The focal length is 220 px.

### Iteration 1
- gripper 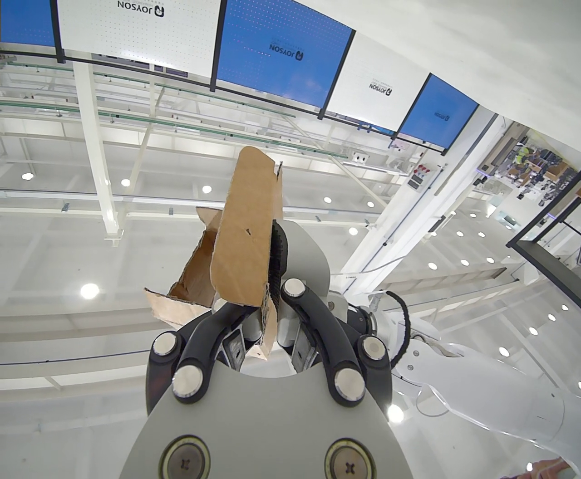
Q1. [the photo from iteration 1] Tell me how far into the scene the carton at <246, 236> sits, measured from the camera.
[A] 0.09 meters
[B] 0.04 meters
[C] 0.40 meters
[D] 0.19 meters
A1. [A] 0.09 meters

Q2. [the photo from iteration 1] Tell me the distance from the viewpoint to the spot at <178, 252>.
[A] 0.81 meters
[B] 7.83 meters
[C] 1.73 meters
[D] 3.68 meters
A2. [D] 3.68 meters


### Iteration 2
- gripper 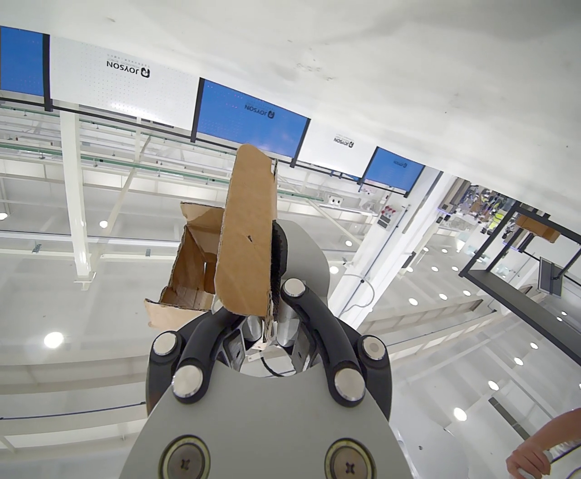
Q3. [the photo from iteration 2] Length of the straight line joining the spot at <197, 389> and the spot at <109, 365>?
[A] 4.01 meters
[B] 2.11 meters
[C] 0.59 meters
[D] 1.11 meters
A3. [A] 4.01 meters

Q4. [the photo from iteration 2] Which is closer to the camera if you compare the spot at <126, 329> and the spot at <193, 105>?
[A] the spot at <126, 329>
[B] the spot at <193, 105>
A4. [B] the spot at <193, 105>

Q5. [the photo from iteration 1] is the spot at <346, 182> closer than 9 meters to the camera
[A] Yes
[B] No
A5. [A] Yes

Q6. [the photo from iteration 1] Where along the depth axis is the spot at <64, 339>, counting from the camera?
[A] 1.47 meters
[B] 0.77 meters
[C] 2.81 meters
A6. [C] 2.81 meters

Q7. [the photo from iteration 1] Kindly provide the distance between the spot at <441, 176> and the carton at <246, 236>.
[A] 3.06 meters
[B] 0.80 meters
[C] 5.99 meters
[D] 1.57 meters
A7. [A] 3.06 meters

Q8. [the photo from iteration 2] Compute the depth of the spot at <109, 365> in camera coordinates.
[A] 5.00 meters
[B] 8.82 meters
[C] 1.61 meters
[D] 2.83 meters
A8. [D] 2.83 meters

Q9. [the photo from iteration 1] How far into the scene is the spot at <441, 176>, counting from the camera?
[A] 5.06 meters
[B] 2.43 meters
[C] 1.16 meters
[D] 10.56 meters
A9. [B] 2.43 meters

